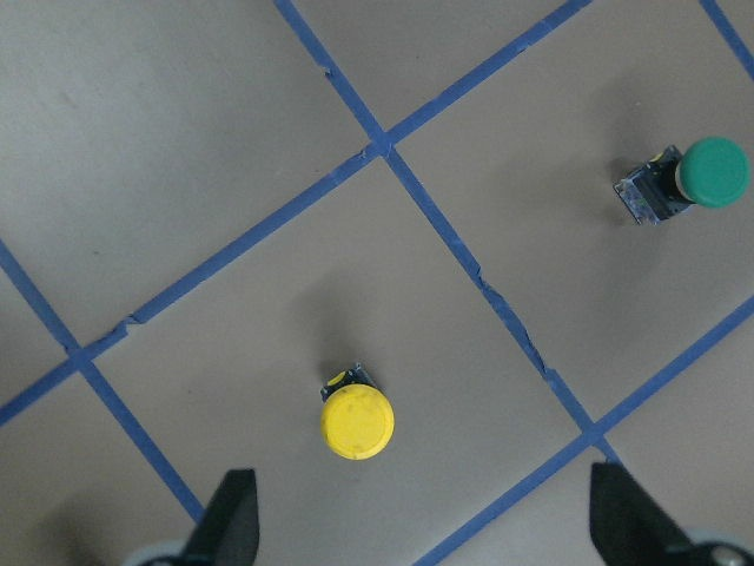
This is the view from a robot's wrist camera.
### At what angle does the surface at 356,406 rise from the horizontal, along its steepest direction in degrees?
2

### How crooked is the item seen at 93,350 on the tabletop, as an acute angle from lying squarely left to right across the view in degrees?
35

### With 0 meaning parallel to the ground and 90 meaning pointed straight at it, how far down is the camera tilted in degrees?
88

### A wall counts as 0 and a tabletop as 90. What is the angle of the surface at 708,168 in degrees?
82

